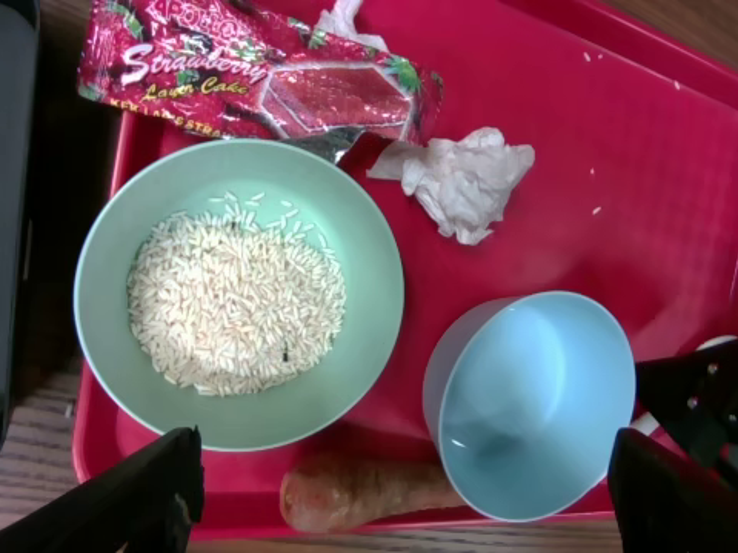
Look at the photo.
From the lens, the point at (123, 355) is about 0.197 meters away.
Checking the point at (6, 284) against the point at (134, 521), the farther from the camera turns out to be the point at (6, 284).
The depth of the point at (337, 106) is 0.202 meters.
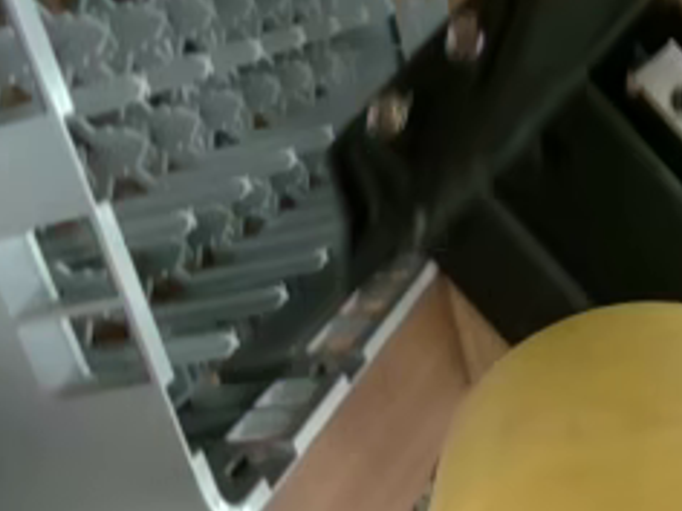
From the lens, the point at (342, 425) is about 0.666 meters away.
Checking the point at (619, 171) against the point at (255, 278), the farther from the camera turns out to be the point at (255, 278).
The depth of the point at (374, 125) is 0.171 meters.
